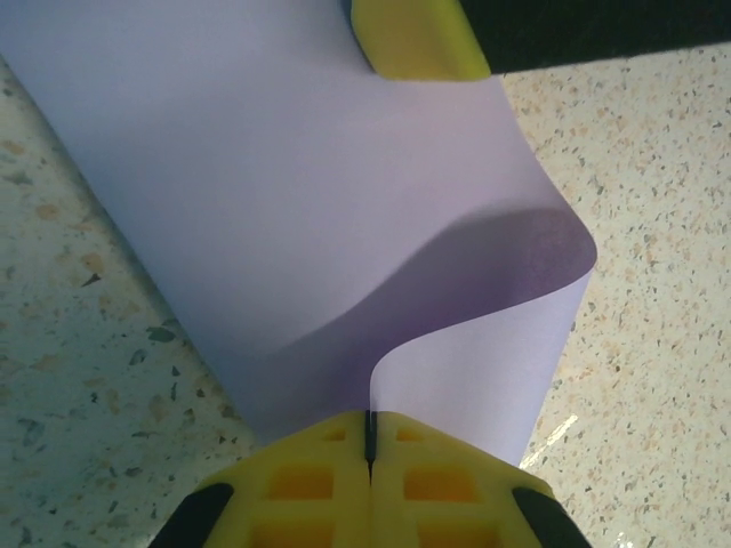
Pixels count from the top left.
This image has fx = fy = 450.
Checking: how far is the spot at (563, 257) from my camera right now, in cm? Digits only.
12.7
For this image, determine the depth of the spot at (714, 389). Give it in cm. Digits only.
17.2
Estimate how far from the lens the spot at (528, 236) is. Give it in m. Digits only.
0.121
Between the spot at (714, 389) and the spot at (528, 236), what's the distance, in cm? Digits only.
11.9
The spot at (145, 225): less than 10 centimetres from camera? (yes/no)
Yes
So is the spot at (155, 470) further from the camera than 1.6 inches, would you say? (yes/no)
Yes
